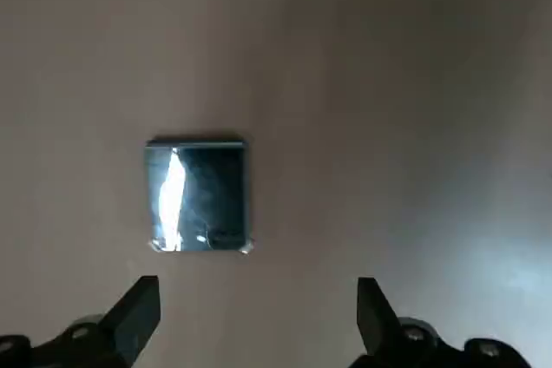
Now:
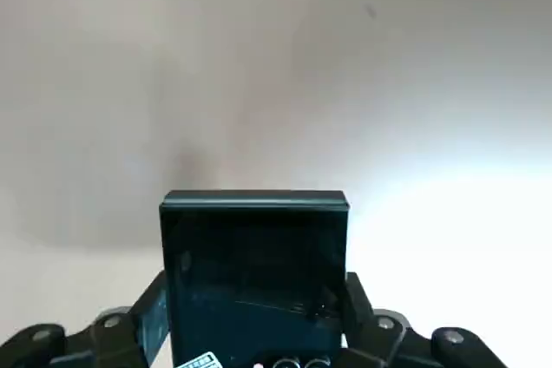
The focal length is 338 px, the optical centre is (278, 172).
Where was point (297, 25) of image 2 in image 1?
[505, 193]
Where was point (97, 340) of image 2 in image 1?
on the gripper
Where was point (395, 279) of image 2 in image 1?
out of view
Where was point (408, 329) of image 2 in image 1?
on the gripper
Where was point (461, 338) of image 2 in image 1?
on the gripper
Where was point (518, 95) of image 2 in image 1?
out of view
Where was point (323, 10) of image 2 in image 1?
[524, 182]
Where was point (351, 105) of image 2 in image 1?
[537, 244]
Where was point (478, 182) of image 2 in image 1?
out of view
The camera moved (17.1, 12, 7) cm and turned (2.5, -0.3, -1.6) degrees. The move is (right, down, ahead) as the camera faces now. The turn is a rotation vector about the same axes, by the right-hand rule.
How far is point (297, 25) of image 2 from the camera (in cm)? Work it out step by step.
Match in image 1: (505, 193)
Lens distortion: small
With the camera's turn undone = (505, 193) rotated by (-2.5, 0.3, 1.6) degrees = (508, 214)
Disparity in x = 508 - 297 = 211 px
Pixels from centre = 508 - 278 = 230 px
Depth = (focal length * move right - pixels from centre * move ahead) / disparity = (338 * 17.1 - 230 * 7) / 211 = (5779.8 - 1610) / 211 = 4169.8 / 211 = 19.8 cm
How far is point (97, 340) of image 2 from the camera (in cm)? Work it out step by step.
Match in image 1: it moves with the camera, so can't triangulate
Estimated depth: about 9.2 cm
